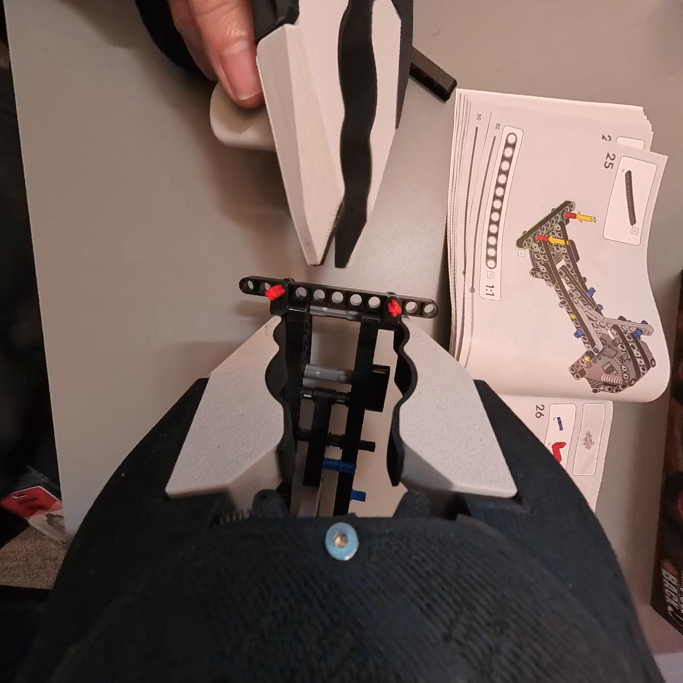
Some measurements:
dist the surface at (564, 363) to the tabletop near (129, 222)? 272 millimeters
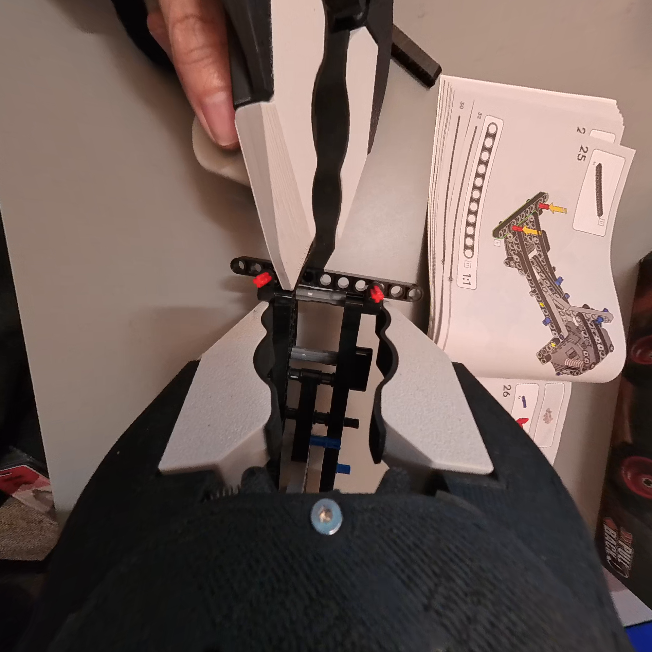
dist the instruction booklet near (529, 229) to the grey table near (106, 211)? 268 millimeters
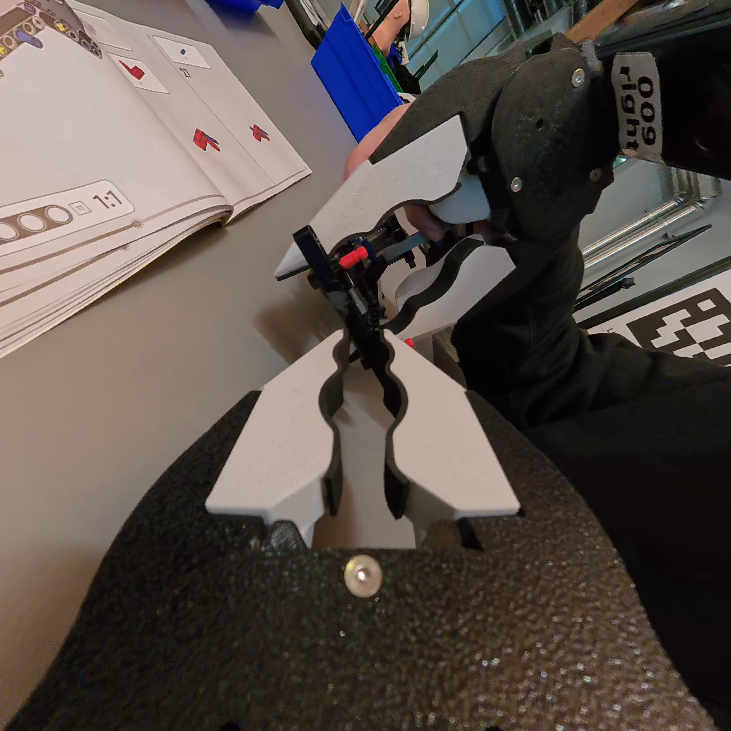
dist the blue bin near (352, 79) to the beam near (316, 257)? 682 millimeters
